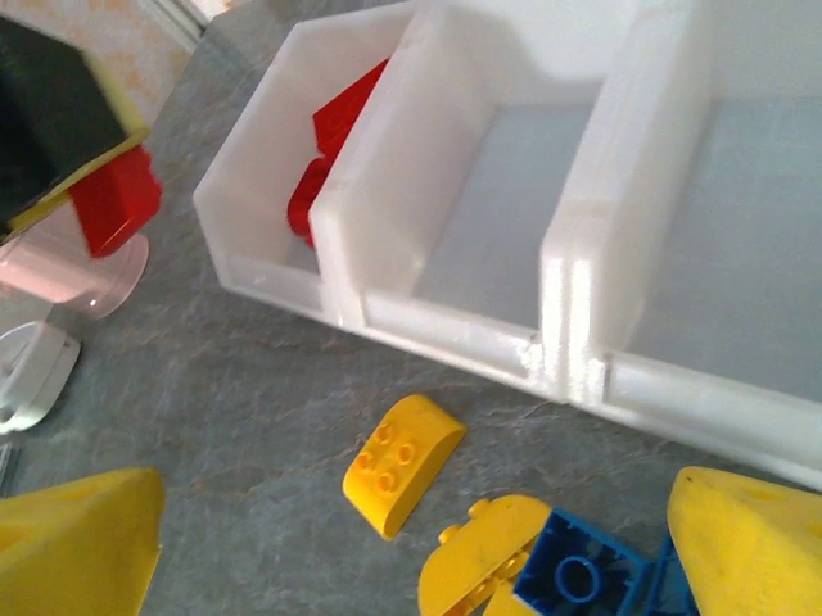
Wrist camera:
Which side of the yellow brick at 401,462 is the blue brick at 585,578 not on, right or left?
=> left
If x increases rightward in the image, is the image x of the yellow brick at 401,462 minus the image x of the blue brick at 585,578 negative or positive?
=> negative
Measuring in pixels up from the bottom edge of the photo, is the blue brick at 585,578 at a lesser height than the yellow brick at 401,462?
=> yes
